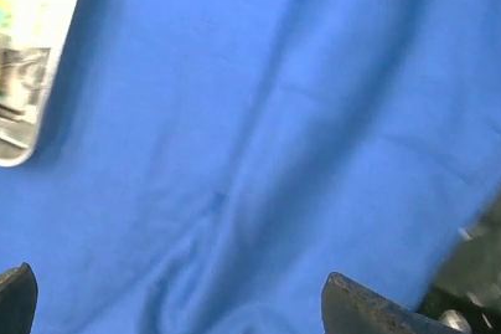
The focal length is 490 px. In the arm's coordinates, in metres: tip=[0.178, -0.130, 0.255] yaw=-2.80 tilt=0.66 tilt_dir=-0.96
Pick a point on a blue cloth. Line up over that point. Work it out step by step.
Blue cloth: at (293, 98)
Spot straight below the gripper: (243, 171)
Gap right in the image: about 0.035 m
Gap up in the image: about 0.054 m
Image right, in the arm's axes = (cos(yaw), sin(yaw)) = (cos(-2.80), sin(-2.80)) = (-0.942, -0.335)
Image up, in the arm's axes = (-sin(yaw), cos(yaw)) = (0.335, -0.942)
Move = gap right * image right + gap up * image up = 0.035 * (-0.942, -0.335) + 0.054 * (0.335, -0.942) = (-0.015, -0.063) m
Target = tip + move = (0.178, -0.130) + (-0.015, -0.063) = (0.163, -0.193) m
Length of the move = sqrt((-0.015)^2 + (-0.063)^2) = 0.065 m
Lined up before the move (within 0.02 m)? 0.065 >= 0.02, so no
